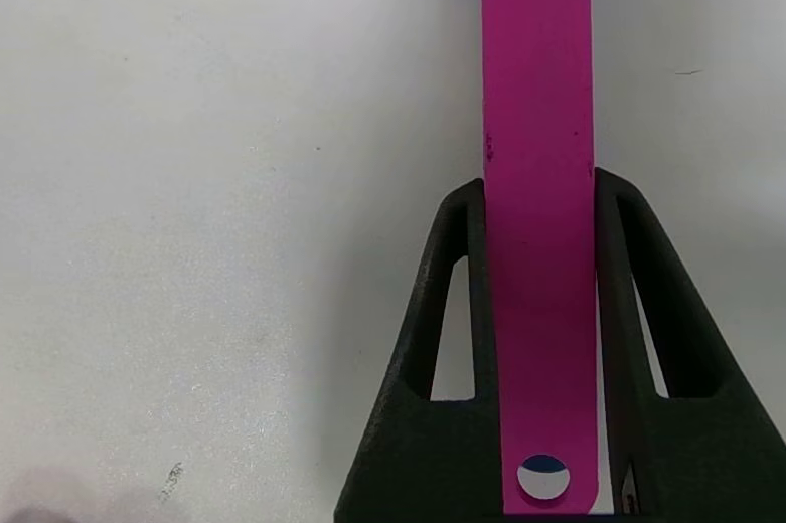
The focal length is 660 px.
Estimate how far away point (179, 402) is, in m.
0.130
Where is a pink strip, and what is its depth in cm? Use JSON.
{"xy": [537, 65], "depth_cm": 11.3}
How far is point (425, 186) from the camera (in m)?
0.129
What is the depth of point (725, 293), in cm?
12.8
